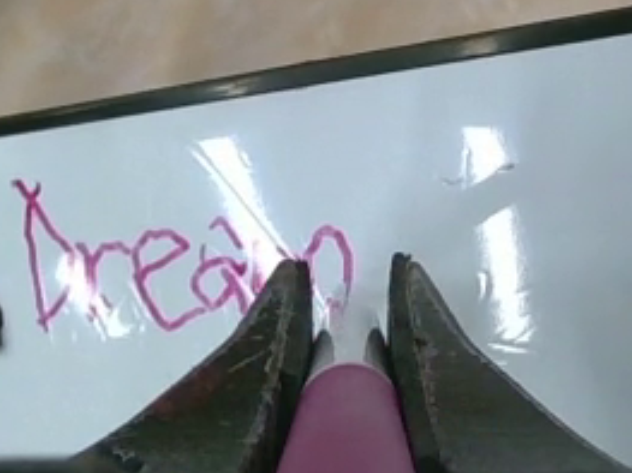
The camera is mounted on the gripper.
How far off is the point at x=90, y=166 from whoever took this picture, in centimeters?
26.3 centimeters
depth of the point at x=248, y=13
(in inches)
18.5 inches
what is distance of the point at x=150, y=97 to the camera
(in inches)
9.8 inches
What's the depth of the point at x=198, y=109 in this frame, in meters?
0.243 meters
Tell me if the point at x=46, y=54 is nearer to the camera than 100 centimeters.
yes
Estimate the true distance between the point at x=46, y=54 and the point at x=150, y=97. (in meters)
0.322 meters
